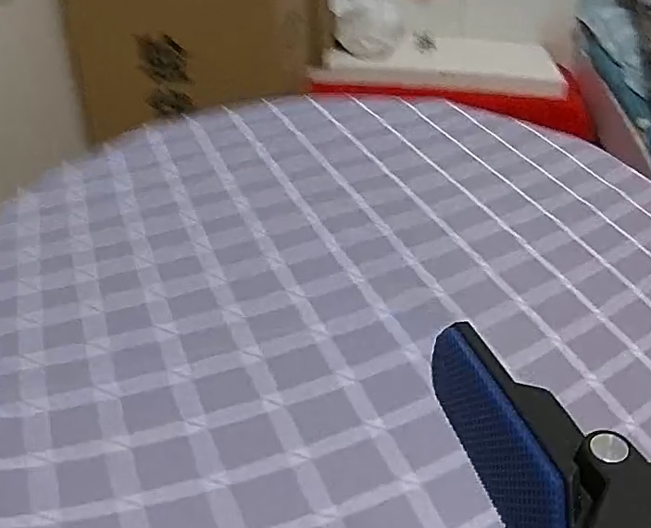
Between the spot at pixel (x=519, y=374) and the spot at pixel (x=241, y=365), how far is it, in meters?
0.145 meters
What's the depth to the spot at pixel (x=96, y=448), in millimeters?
244 millimeters
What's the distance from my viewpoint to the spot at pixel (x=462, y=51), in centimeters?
151.5 centimeters
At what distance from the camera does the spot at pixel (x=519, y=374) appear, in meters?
0.284 meters
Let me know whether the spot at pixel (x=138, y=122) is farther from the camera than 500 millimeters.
yep
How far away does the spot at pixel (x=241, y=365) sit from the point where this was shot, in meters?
0.290 meters
